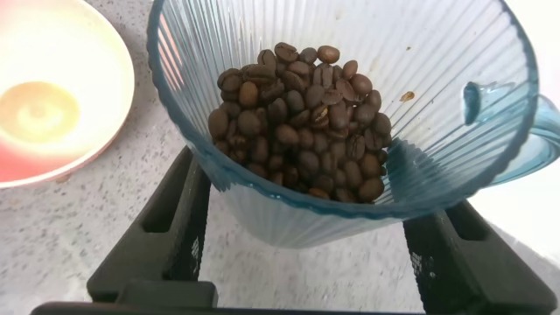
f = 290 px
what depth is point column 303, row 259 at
~30.5 cm
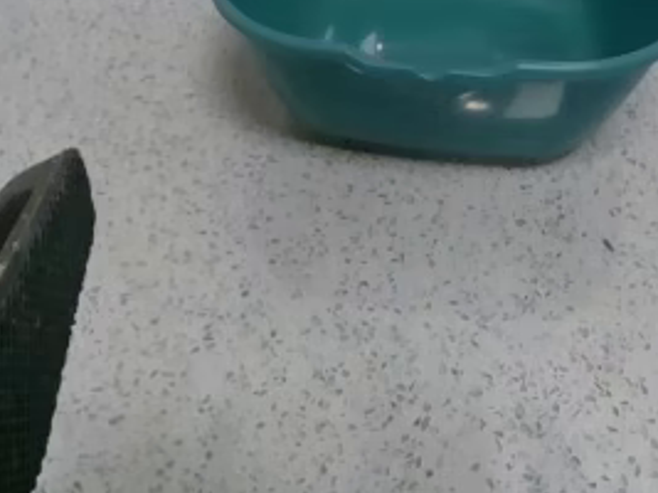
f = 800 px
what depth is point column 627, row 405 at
~28.9 cm
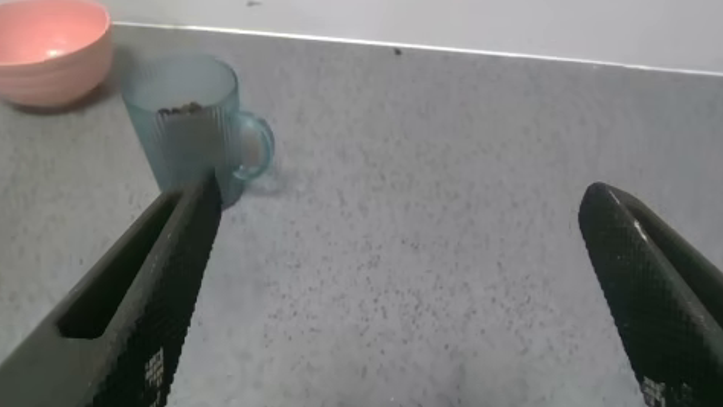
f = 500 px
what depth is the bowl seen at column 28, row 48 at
~54.3 cm
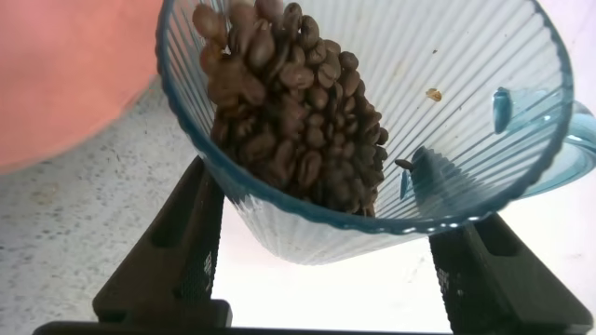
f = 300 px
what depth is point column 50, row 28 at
~11.0 cm
